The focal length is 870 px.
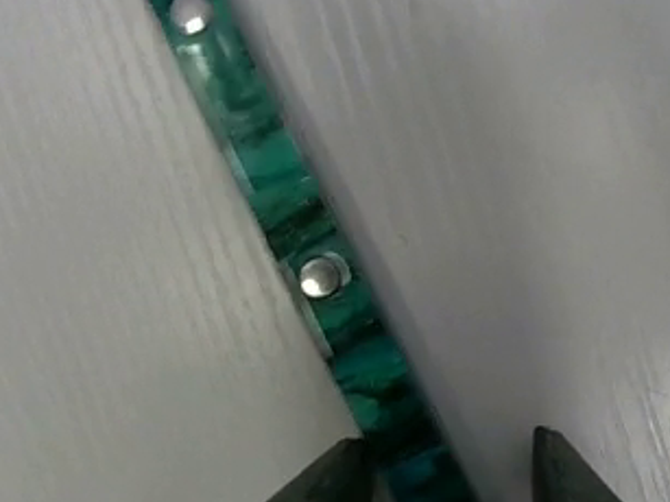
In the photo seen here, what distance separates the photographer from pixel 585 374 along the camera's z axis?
0.139 metres

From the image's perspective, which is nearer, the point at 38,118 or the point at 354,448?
the point at 354,448

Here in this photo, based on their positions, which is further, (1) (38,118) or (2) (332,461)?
(1) (38,118)

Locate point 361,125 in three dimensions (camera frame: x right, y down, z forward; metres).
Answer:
(0.005, -0.020, 0.146)

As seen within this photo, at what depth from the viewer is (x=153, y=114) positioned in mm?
153

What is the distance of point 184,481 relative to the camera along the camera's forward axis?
155mm

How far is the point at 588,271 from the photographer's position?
0.139m

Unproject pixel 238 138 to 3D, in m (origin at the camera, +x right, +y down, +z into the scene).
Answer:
(-0.015, -0.018, 0.144)

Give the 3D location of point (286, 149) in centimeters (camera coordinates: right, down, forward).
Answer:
(-0.7, -1.6, 14.3)

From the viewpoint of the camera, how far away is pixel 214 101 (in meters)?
0.145

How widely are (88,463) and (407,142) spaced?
0.262ft

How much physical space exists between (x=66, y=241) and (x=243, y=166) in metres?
0.035

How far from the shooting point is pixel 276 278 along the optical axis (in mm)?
150

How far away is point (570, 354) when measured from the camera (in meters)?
0.140

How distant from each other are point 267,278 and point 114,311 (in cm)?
2.8

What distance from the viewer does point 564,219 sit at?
0.456 ft

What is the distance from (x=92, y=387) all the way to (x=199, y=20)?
65 mm

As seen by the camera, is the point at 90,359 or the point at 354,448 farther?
the point at 90,359

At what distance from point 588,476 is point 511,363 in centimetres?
3.1

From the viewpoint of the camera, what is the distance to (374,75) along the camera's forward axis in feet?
0.475

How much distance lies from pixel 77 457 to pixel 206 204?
2.01 inches
